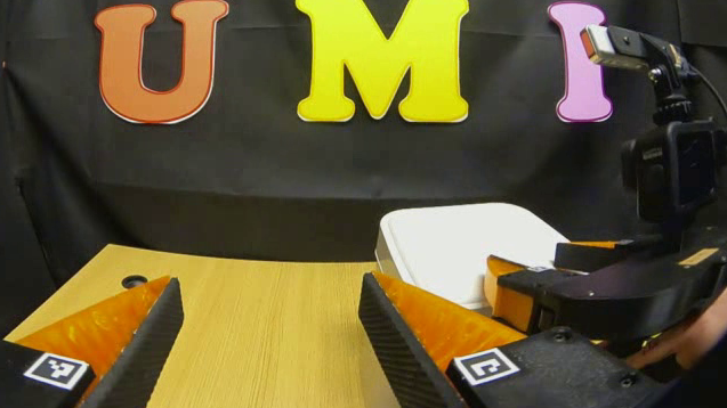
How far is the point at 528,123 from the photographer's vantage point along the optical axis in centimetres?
68.7

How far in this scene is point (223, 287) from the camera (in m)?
0.591

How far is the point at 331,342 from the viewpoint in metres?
0.508

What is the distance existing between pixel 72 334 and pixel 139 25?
683mm

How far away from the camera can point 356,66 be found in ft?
2.026

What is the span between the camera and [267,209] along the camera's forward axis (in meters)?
0.684

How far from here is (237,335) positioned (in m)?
0.488

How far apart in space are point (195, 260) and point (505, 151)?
2.174ft

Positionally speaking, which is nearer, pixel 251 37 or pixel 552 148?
pixel 251 37

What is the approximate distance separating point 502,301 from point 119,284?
1.923 ft

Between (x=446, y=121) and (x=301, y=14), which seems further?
(x=446, y=121)

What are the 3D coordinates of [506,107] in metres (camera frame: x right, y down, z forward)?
(0.300, -0.203, 0.686)

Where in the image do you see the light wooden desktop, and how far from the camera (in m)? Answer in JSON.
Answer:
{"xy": [257, 374], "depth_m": 0.426}

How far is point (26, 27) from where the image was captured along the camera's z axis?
1.350 feet

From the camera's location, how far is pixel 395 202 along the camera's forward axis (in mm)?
729

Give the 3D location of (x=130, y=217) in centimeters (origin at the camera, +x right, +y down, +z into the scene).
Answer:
(-47.4, 5.2, 64.9)

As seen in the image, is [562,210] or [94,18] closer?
[94,18]

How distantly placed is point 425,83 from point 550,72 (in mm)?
285
